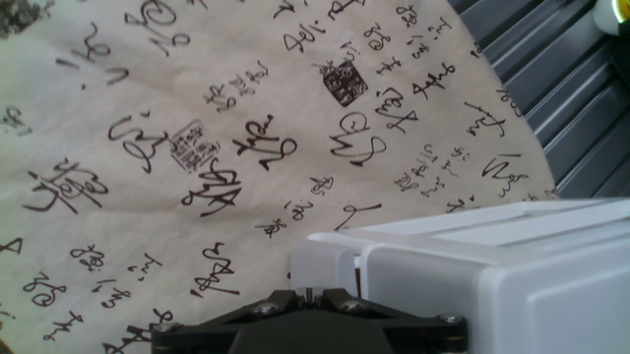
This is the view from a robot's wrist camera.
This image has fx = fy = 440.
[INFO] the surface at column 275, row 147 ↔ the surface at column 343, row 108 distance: 7 centimeters
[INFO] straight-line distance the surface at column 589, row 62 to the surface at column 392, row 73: 24 centimeters
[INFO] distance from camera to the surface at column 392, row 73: 38 centimeters
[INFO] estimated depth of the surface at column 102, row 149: 29 centimeters
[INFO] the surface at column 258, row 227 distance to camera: 33 centimeters
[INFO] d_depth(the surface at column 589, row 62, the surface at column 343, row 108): 11 centimeters
